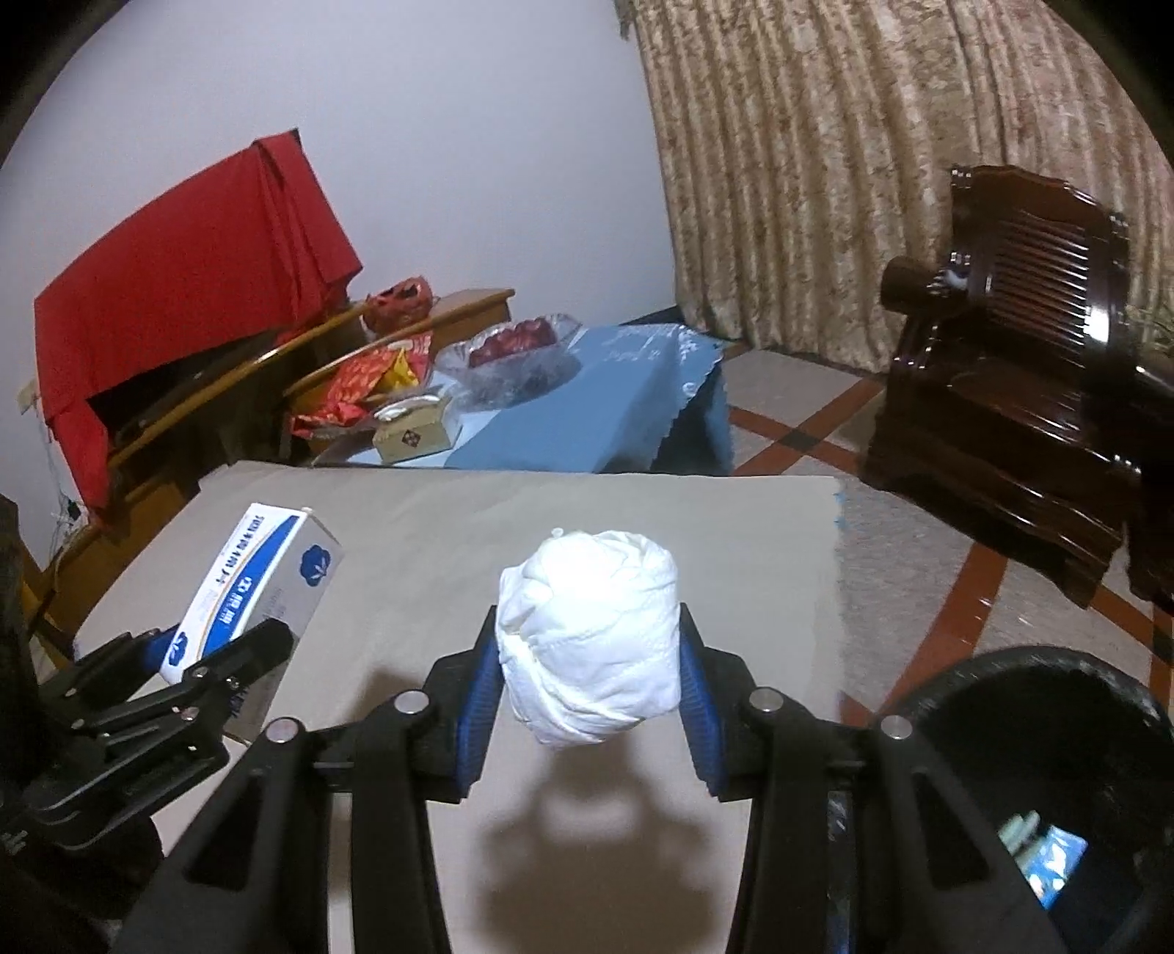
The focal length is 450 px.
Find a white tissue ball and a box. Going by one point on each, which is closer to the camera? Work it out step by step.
White tissue ball: pixel (588, 617), depth ≈ 9.5 cm
Box: pixel (422, 428), depth ≈ 60.3 cm
Depths: 9.5 < 60.3
Closer to the camera: white tissue ball
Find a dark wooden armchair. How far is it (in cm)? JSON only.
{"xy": [963, 395], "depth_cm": 75.0}
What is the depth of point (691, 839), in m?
0.19
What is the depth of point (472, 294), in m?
1.53
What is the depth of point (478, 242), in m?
1.65
